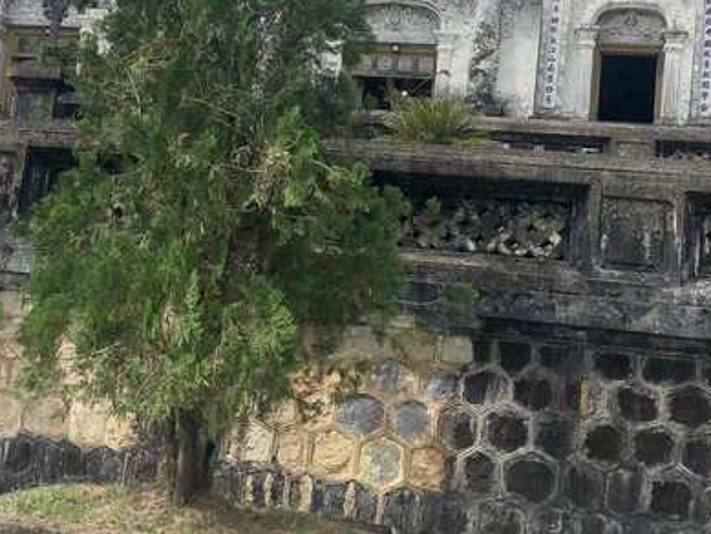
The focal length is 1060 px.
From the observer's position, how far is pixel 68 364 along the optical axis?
6.61 m

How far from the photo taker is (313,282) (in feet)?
16.3

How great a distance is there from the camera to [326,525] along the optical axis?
529cm

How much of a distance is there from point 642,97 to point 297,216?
15.3m

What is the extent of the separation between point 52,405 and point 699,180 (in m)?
4.12

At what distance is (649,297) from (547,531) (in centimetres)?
140

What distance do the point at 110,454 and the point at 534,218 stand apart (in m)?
2.95

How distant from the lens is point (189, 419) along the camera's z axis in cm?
503

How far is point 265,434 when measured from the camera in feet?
21.0

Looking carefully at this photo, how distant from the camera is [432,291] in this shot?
238 inches

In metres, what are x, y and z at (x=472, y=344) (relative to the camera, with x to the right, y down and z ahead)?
(0.67, 0.44, 6.12)

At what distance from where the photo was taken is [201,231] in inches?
191

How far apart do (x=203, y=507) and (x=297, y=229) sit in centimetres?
142

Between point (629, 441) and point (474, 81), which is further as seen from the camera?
point (474, 81)

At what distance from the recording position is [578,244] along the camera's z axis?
239 inches

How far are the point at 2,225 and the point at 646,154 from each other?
5624 millimetres

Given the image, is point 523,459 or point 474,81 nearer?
point 523,459

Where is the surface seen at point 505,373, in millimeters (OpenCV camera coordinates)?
(854, 606, 6064)

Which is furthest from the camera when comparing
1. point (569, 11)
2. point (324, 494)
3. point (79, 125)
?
point (569, 11)

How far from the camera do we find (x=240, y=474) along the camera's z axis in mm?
6383

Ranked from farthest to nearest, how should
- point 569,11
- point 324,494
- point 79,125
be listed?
1. point 569,11
2. point 324,494
3. point 79,125

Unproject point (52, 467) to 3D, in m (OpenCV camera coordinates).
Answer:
(-1.86, 1.22, 6.65)
